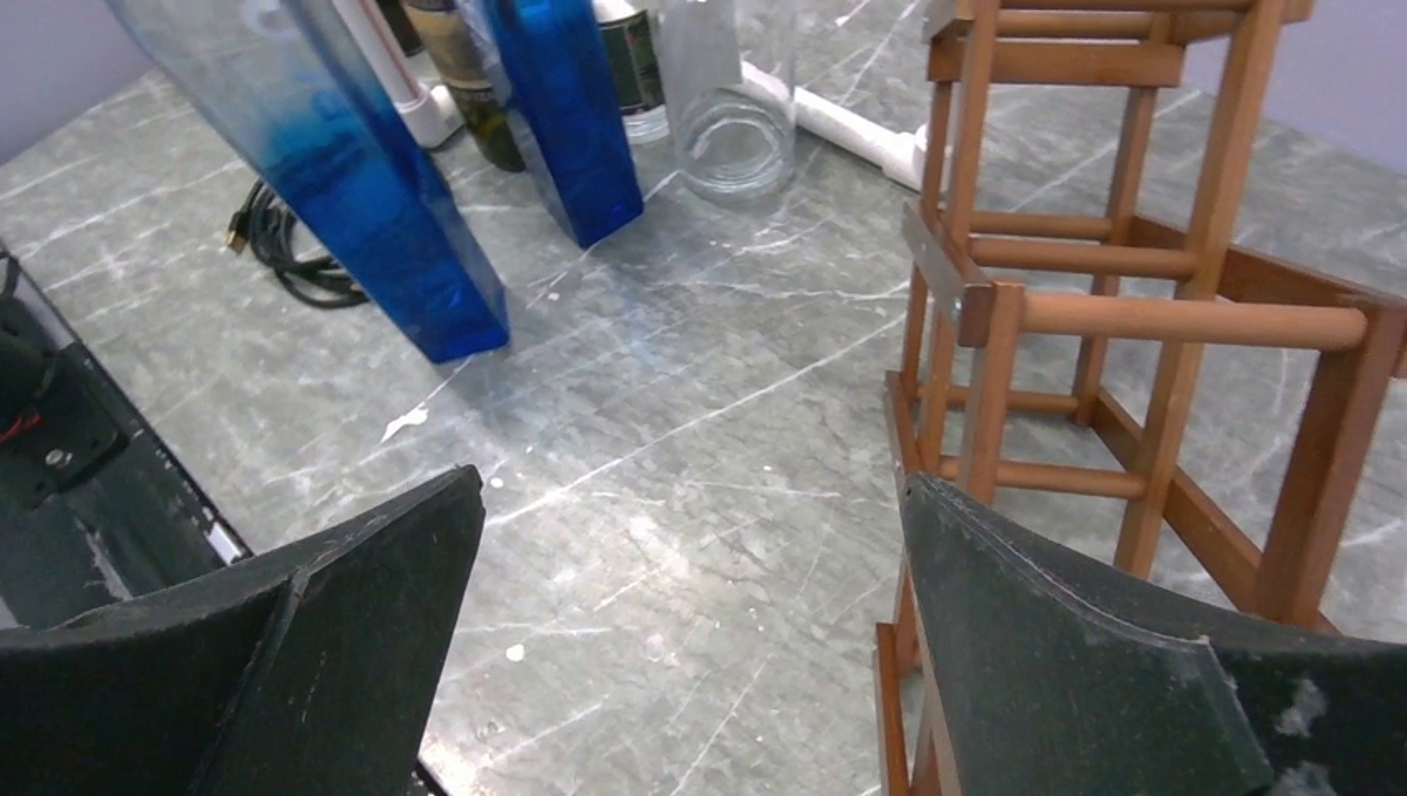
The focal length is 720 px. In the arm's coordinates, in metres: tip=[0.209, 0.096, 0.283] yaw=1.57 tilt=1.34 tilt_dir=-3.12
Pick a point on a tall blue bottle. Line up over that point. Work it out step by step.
Tall blue bottle: at (266, 65)
Going straight down, the gripper lands at: (761, 655)
Error right in the image: about -0.187 m
Error up in the image: about 0.205 m
Image right, in the arm's axes = (cos(yaw), sin(yaw)) = (cos(1.57), sin(1.57)) = (0.001, 1.000)
Image up, in the arm's axes = (-sin(yaw), cos(yaw)) = (-1.000, 0.001)
Move = error right * image right + error up * image up = -0.187 * (0.001, 1.000) + 0.205 * (-1.000, 0.001) = (-0.205, -0.187) m
Goal = tip + move = (0.209, 0.096) + (-0.205, -0.187) = (0.004, -0.091) m
Length of the move = sqrt((-0.205)^2 + (-0.187)^2) = 0.277 m
Lined up to begin with (within 0.02 m)? 0.277 >= 0.02, so no
